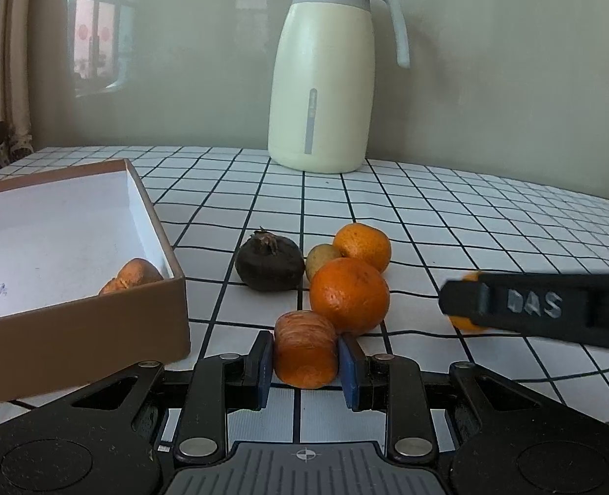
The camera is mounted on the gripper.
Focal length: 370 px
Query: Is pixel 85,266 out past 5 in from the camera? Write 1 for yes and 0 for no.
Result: 1
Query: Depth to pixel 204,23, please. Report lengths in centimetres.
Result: About 48.2 cm
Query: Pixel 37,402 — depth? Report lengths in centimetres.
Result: About 12.3 cm
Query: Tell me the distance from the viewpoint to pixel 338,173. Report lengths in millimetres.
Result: About 461 mm
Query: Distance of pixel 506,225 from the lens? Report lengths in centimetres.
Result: About 36.3 cm
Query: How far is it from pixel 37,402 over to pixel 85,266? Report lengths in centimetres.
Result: About 11.7 cm
